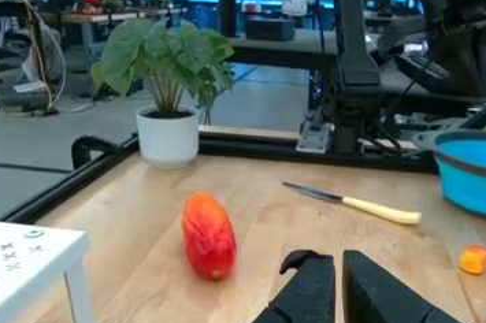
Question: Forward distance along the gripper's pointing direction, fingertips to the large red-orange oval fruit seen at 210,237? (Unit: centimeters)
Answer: Roughly 28.6 cm.

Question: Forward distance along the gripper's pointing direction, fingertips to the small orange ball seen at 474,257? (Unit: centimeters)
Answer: Roughly 31.5 cm.

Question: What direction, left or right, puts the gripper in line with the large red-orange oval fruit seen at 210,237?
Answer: For the large red-orange oval fruit seen at 210,237, it's left.

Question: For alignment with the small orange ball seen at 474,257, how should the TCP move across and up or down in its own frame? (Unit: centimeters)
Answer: Aligning the claw with the small orange ball seen at 474,257 in gripper coordinates takes 17.8 cm to the right and 17.2 cm down.

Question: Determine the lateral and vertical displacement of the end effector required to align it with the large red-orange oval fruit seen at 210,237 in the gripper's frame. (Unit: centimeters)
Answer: The alignment correction needed for the large red-orange oval fruit seen at 210,237 in gripper coordinates is 9.1 cm to the left and 13.4 cm down.

